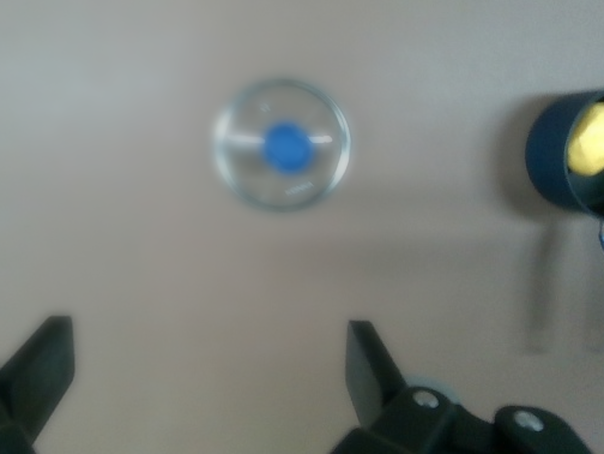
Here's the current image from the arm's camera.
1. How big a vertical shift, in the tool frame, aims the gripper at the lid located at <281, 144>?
0.059 m up
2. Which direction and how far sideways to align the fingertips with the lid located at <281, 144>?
0.060 m to the right
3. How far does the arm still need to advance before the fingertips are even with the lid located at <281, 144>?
roughly 0.393 m
